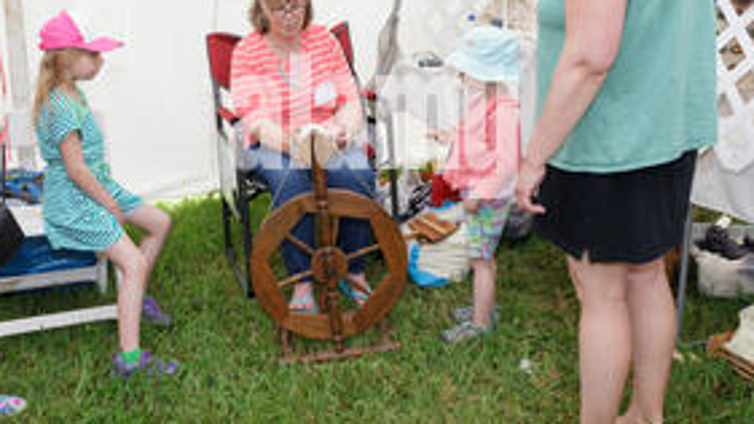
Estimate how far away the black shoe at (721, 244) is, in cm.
297.7
